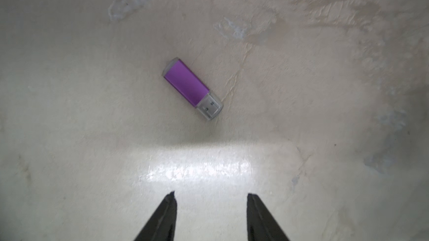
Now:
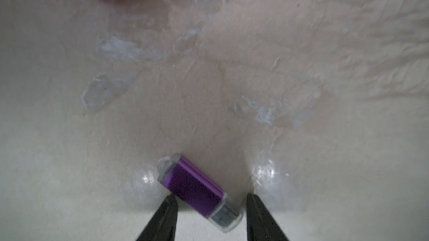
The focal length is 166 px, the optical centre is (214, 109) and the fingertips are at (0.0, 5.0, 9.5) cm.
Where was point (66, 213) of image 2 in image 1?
[84, 108]
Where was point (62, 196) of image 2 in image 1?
[83, 92]
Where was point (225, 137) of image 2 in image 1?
[212, 48]
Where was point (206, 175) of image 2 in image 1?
[197, 77]
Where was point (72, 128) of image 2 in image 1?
[98, 33]
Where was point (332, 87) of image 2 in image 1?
[283, 16]
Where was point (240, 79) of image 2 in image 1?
[223, 5]
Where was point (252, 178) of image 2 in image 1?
[230, 82]
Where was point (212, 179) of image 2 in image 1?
[202, 80]
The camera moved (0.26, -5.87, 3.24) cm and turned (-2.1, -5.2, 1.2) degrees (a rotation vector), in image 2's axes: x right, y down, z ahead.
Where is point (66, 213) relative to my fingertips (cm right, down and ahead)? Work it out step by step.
Match in image 1: (84, 108)
Lens distortion: small
Corrected for the turn = (84, 108) rotated by (2.1, 5.2, -1.2) degrees = (107, 105)
Shift in y = 105 - 213 = -108 px
Pixels from centre = 105 - 109 = -4 px
Depth = (focal length * move down - pixels from centre * move ahead) / shift = (166 * (-5.87) - (-4) * 3.24) / (-108) = (-974.42 - (-12.96)) / (-108) = -961.46 / (-108) = 8.9 cm
Right of the camera ≈ -8.0 cm
Down from the camera ≈ 5.3 cm
From the fingertips = (right, down, depth) - fingertips = (-8.0, 5.3, 8.9) - (0.0, 5.0, 9.5) = (-8.0, 0.3, -0.6) cm
If I closed now, would that point be between the fingertips? no
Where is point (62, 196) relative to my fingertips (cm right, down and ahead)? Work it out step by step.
Match in image 1: (83, 92)
Lens distortion: small
Corrected for the turn = (83, 92) rotated by (2.1, 5.2, -1.2) degrees = (105, 90)
Shift in y = 90 - 196 = -106 px
Pixels from centre = 90 - 109 = -19 px
Depth = (focal length * move down - pixels from centre * move ahead) / shift = (166 * (-5.87) - (-19) * 3.24) / (-106) = (-974.42 - (-61.56)) / (-106) = -912.86 / (-106) = 8.6 cm
Right of the camera ≈ -7.9 cm
Down from the camera ≈ 4.3 cm
From the fingertips = (right, down, depth) - fingertips = (-7.9, 4.3, 8.6) - (0.0, 5.0, 9.5) = (-7.9, -0.7, -0.9) cm
If I closed now, would that point be between the fingertips? no
